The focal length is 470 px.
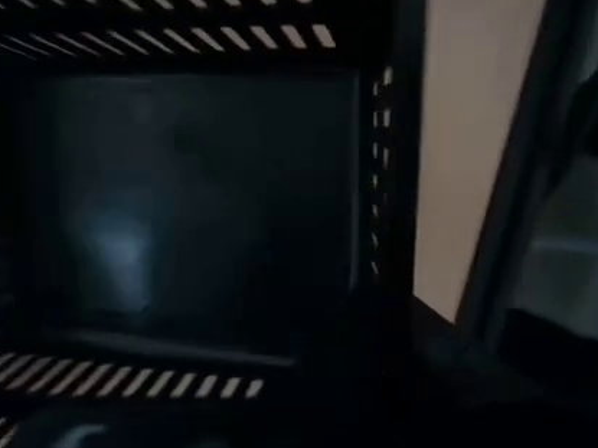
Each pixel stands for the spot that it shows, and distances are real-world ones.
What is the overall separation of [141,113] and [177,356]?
4.61 inches

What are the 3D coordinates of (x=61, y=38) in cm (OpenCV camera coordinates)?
(-8.9, -7.0, 18.4)

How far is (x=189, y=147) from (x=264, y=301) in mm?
79

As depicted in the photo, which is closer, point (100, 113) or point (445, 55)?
point (445, 55)

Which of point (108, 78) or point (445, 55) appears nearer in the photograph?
point (445, 55)

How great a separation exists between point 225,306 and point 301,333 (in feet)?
0.13

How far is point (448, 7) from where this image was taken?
0.541ft

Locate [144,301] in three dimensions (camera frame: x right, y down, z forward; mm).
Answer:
(-75, 38, 237)

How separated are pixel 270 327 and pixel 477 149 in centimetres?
12.5

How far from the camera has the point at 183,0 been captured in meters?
0.15

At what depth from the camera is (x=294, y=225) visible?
214 mm

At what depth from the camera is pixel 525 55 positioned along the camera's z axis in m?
0.17

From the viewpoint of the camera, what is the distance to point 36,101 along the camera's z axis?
224 mm

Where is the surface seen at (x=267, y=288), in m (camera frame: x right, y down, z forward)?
(-0.014, 0.031, 0.223)

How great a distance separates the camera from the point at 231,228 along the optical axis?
0.724 ft

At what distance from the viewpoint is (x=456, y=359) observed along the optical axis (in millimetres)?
66

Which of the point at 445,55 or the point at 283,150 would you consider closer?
the point at 445,55

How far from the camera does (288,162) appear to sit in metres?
0.21

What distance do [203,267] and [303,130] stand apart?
0.265 ft

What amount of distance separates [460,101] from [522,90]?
0.03 m

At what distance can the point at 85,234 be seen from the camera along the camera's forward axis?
0.23m
